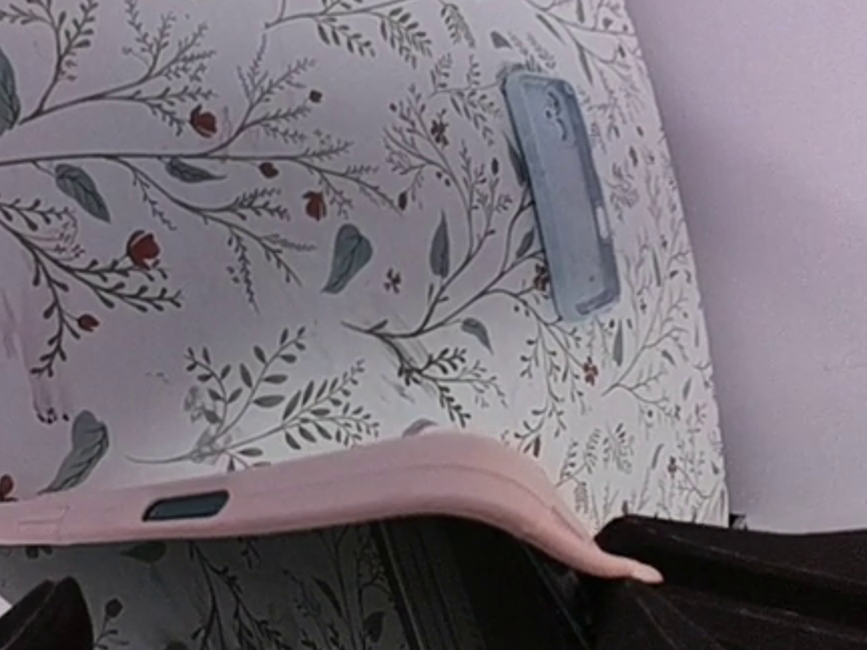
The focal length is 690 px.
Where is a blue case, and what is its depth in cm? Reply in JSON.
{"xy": [572, 221], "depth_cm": 39.6}
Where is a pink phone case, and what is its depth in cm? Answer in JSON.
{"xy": [438, 472], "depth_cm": 8.0}
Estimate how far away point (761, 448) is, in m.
0.597
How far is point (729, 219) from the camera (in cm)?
59.0
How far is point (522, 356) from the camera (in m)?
0.348
